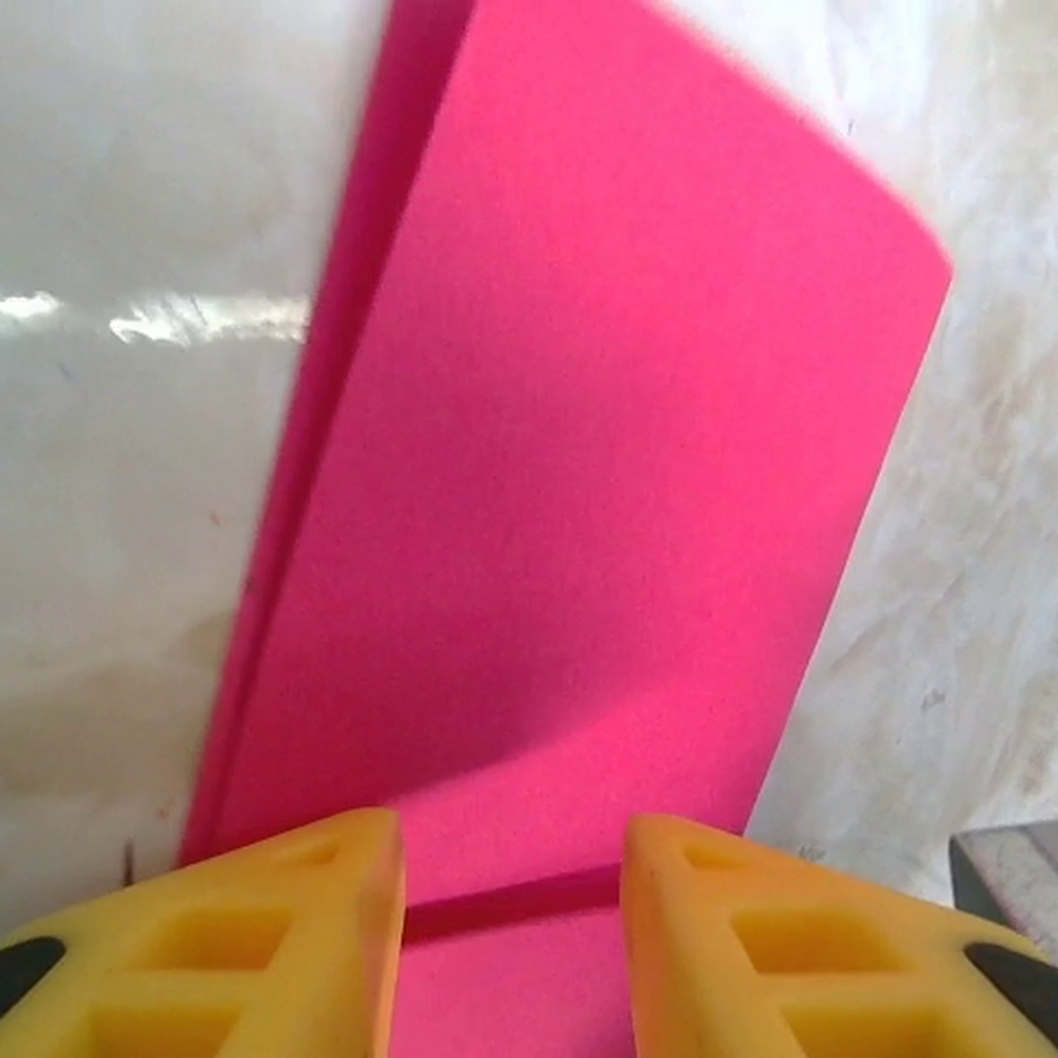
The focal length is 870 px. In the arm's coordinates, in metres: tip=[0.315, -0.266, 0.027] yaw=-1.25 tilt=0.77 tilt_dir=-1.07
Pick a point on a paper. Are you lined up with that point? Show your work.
Paper: at (638, 351)
Going straight down, the gripper lands at: (449, 806)
Gap right in the picture ≈ 0.029 m
Gap up in the picture ≈ 0.050 m
Picture right, in the arm's axes = (cos(yaw), sin(yaw)) = (cos(-1.25), sin(-1.25)) = (0.315, -0.949)
Picture up, in the arm's axes = (-sin(yaw), cos(yaw)) = (0.949, 0.315)
Move = gap right × picture right + gap up × picture up = 0.029 × (0.315, -0.949) + 0.050 × (0.949, 0.315) = (0.057, -0.012) m
Goal = tip + move = (0.315, -0.266) + (0.057, -0.012) = (0.372, -0.278) m
Length of the move = √(0.057² + (-0.012)²) = 0.058 m
Lined up (within 0.02 m)? 0.058 ≥ 0.02, so no
